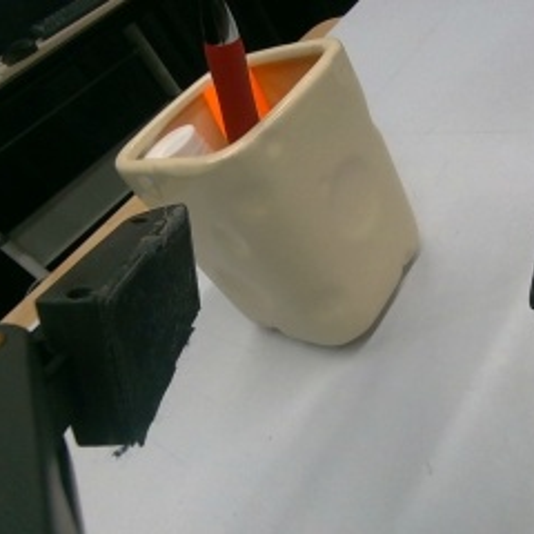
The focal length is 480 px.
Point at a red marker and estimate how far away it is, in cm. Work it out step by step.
Position in the image: (232, 70)
Endpoints: (209, 72), (246, 65)
Size in the image = sqrt((246 - 209)^2 + (72 - 65)^2) = 38 px
Actual size ≈ 1.1 cm
Depth = focal length * actual size / size in the image = 480 * 1.1 / 38 = 13.9 cm
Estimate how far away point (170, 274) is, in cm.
9.5
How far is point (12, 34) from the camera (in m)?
1.53
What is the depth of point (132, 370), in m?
0.08
